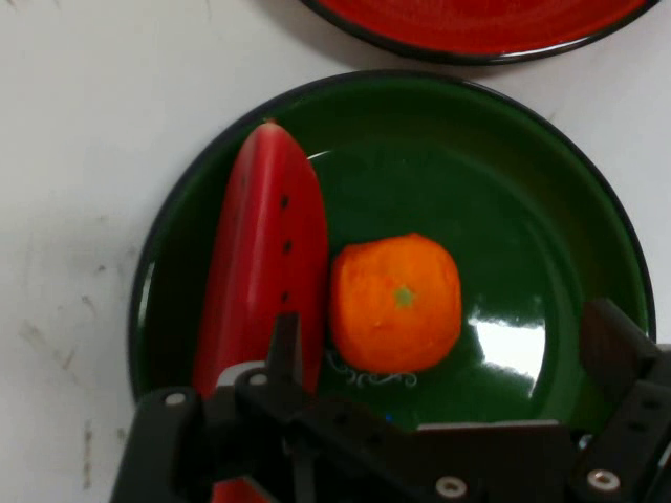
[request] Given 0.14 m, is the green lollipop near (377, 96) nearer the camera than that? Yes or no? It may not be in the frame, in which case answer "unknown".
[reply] unknown
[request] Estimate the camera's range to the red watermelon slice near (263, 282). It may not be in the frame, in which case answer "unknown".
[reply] Estimated at 0.212 m.
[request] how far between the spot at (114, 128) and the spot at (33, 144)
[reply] I get 0.037 m.
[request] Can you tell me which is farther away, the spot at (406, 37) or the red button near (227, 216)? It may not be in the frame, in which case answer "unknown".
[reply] unknown
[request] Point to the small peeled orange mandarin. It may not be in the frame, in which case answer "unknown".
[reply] (396, 302)
